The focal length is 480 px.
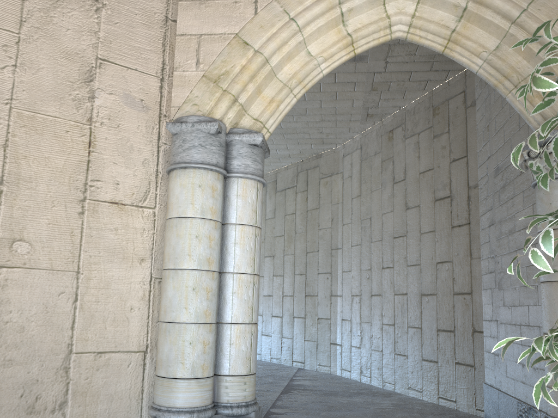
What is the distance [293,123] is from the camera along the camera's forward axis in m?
6.43

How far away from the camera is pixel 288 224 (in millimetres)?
8123

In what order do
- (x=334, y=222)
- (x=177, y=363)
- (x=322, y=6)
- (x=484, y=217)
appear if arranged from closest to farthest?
(x=177, y=363)
(x=322, y=6)
(x=484, y=217)
(x=334, y=222)

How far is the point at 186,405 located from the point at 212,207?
0.86 metres

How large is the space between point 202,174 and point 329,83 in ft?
11.4

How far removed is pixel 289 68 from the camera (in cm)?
244

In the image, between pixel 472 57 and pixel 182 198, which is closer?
pixel 182 198

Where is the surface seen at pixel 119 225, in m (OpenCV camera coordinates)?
(-0.74, -0.03, 2.24)

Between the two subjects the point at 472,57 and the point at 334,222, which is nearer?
the point at 472,57

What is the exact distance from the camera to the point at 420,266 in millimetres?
5269

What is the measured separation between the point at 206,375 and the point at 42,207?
1.01 metres

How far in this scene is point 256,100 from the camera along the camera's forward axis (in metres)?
2.42

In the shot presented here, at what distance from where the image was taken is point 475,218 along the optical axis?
4575 mm

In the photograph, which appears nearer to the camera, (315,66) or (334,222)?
(315,66)

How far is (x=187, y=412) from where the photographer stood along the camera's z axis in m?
2.02

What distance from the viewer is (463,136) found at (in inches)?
190

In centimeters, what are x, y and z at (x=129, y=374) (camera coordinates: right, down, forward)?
(-68, 65, 219)

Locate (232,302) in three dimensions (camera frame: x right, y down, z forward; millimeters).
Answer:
(-212, 330, 2228)

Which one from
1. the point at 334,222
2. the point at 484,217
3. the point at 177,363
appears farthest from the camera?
the point at 334,222

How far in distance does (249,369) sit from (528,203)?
2355mm

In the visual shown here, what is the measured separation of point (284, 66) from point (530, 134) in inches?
77.1

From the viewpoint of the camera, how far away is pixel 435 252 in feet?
16.6

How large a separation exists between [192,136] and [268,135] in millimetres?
442
